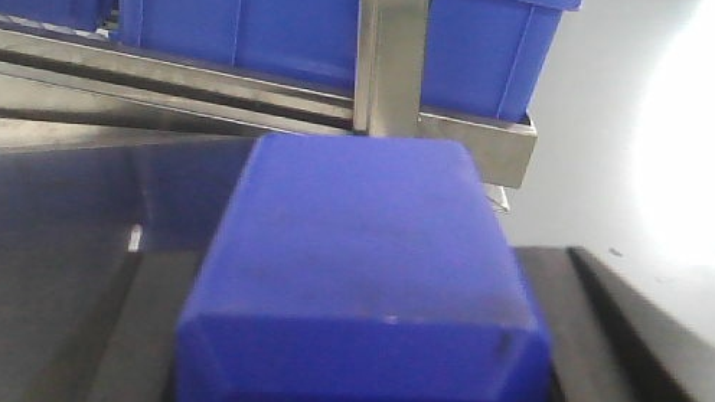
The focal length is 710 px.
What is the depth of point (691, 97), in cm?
271.6
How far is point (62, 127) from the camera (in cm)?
69.7
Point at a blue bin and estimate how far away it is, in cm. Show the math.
Pixel: (362, 332)
Edges: (186, 304), (534, 304)
Size in pixels = 534 - 186 = 348 px
Real size ≈ 3.8 cm
Depth = focal length × real size / size in pixels = 710 × 3.8 / 348 = 7.8 cm
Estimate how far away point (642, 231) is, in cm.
179.2
